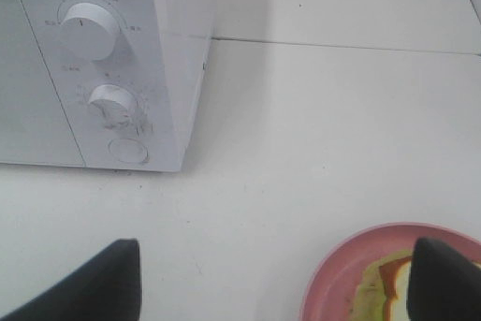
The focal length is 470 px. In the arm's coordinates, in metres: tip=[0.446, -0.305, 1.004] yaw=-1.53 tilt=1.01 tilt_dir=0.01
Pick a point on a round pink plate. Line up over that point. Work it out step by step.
Round pink plate: pixel (319, 319)
Spot straight below the gripper: below the image
Offset right in the image ≈ 0.055 m
Offset up in the image ≈ 0.073 m
Image right, in the arm's axes = (cos(yaw), sin(yaw)) = (cos(-1.53), sin(-1.53)) = (0.041, -0.999)
Image up, in the arm's axes = (-sin(yaw), cos(yaw)) = (0.999, 0.041)
Move = offset right · image right + offset up · image up = 0.055 · (0.041, -0.999) + 0.073 · (0.999, 0.041) = (0.075, -0.052) m
Goal = tip + move = (0.446, -0.305) + (0.075, -0.052) = (0.521, -0.357) m
Length of the move = √(0.075² + (-0.052)²) = 0.091 m
Already lined up (within 0.02 m)? 0.091 ≥ 0.02, so no
